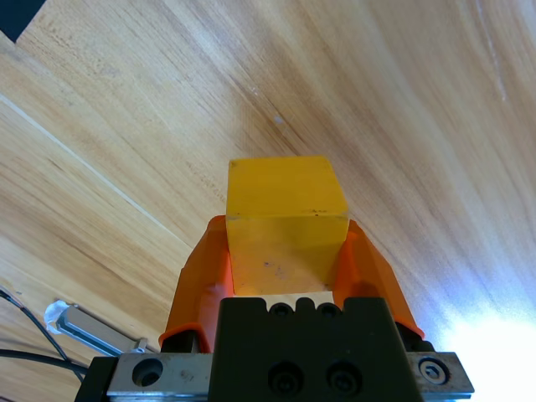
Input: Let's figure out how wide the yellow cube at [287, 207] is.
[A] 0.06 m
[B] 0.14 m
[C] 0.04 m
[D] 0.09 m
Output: C
